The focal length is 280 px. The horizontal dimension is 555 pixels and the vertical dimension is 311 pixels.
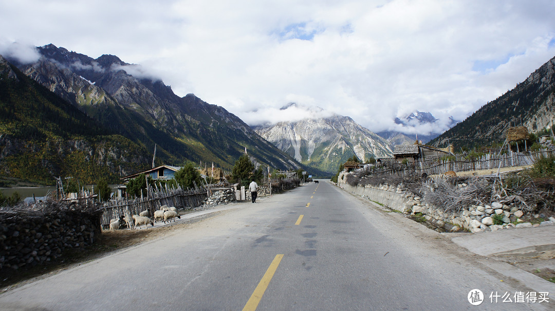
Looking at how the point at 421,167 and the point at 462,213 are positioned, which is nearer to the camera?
the point at 462,213

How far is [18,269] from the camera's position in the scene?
5676 mm

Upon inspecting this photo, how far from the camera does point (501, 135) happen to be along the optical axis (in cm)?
6556

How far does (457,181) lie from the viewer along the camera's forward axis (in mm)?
10297

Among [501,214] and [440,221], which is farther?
[440,221]

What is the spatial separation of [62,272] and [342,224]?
7703 mm

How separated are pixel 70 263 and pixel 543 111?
87995 millimetres

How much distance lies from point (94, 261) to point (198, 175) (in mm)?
23448

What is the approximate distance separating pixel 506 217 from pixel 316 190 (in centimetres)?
3270

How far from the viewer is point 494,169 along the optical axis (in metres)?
17.3

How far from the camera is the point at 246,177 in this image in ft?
112

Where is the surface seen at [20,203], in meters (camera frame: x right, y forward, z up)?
(-5.63, 6.23, -1.06)

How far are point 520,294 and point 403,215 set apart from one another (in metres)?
9.41

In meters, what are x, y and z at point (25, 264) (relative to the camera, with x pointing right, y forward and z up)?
(-5.18, 5.86, -2.24)

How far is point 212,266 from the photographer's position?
513 cm

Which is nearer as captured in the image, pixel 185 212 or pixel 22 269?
pixel 22 269

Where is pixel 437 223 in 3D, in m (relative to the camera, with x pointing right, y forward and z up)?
(5.61, 10.01, -2.38)

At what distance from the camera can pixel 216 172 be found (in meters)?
43.6

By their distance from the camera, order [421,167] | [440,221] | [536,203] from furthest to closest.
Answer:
[421,167], [440,221], [536,203]

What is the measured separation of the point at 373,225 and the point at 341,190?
3489 cm

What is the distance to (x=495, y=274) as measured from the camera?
4.55 meters

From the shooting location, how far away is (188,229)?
32.0ft

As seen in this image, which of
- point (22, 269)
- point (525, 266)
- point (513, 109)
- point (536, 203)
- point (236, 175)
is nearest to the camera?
point (525, 266)
